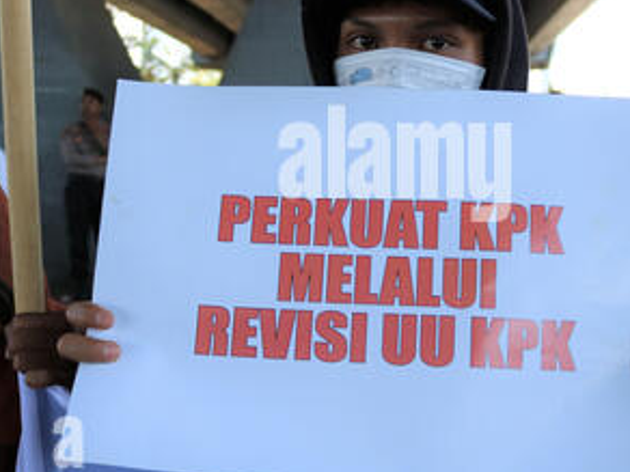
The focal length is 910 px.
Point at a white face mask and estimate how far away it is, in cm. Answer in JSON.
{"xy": [406, 70], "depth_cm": 89.2}
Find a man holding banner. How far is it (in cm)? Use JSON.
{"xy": [391, 42], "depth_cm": 92.1}
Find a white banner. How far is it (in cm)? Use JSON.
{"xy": [389, 289], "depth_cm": 71.3}
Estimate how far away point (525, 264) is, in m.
0.709
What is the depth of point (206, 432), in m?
0.699
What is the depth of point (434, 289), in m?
0.712
